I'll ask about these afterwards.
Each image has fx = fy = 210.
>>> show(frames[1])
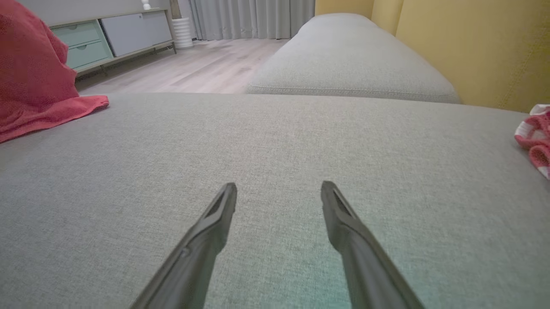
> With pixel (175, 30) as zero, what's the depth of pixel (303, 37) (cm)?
-168.6 centimeters
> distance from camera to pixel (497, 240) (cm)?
14.3 centimeters
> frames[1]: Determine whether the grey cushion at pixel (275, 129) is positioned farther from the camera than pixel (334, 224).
Yes
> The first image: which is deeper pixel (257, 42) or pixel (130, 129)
Pixel (257, 42)
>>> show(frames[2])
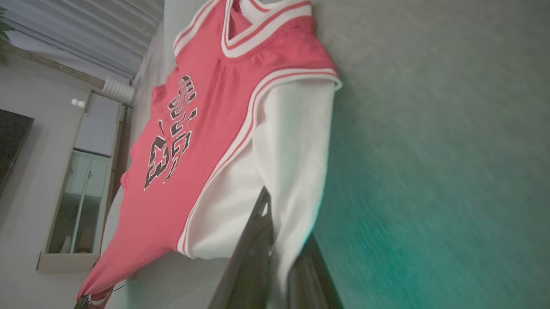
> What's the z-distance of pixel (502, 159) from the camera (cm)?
8.2 centimeters
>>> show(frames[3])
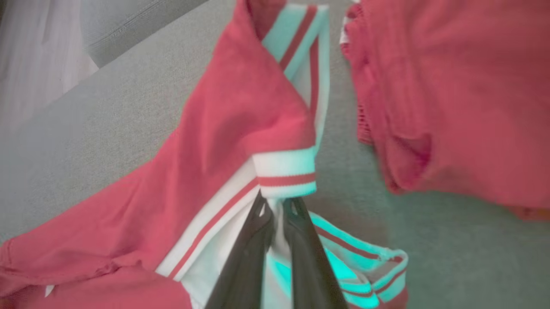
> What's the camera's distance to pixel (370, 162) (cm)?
15.7 centimeters
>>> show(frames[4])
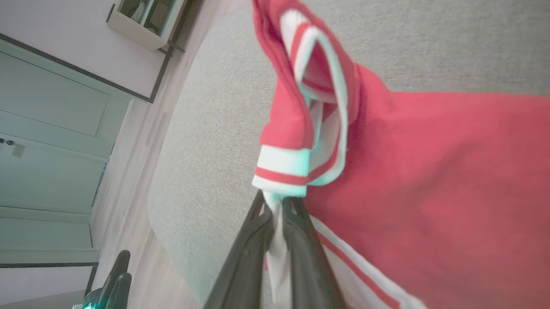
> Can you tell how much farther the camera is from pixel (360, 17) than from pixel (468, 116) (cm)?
8.1 centimeters
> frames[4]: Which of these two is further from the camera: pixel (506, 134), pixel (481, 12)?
Pixel (481, 12)
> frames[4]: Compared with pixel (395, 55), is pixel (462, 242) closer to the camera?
Yes
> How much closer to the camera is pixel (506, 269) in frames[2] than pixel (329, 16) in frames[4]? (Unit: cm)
14.0 centimeters
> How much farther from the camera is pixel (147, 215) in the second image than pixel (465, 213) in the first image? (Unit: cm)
7.4 centimeters
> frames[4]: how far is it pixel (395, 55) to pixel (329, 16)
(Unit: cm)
10.5 centimeters
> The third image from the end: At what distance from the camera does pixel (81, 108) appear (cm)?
252.6 centimeters
